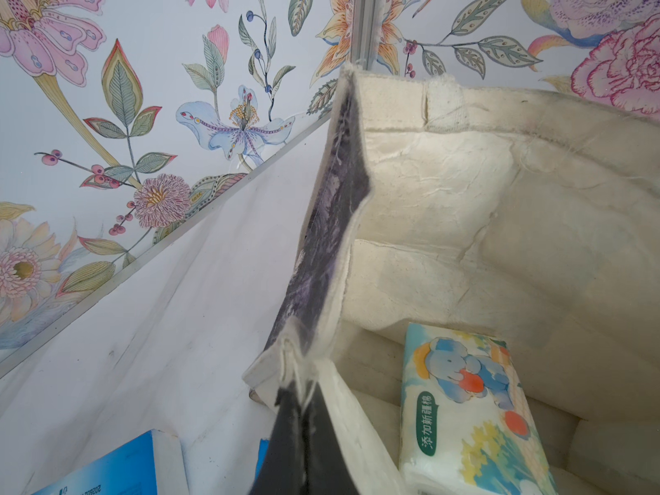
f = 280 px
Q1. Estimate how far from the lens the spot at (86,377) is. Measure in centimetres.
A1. About 30.6 cm

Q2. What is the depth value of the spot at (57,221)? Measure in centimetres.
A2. About 31.0 cm

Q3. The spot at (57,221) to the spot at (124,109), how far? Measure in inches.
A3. About 6.0 in

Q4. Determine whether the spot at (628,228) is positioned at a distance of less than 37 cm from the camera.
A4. Yes

